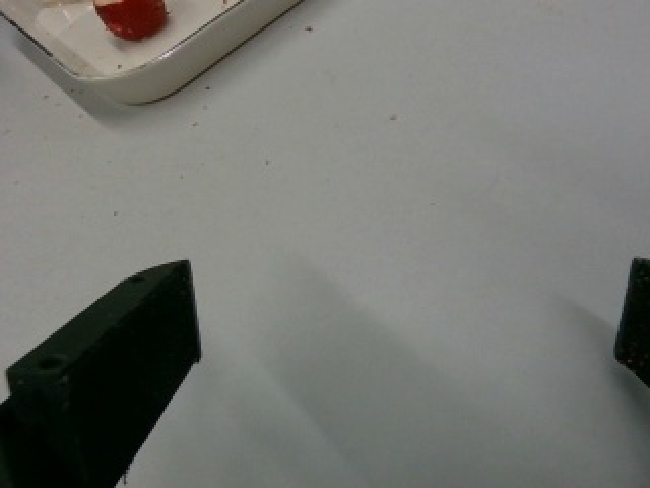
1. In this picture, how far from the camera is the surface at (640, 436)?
It's 86 millimetres away.
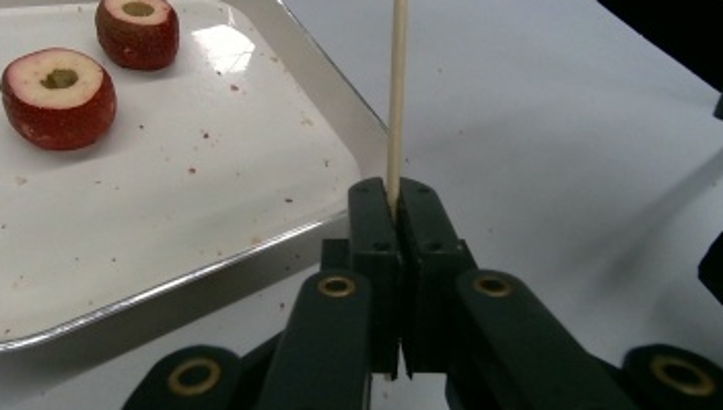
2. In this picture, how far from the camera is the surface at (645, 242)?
It's 217 millimetres away.
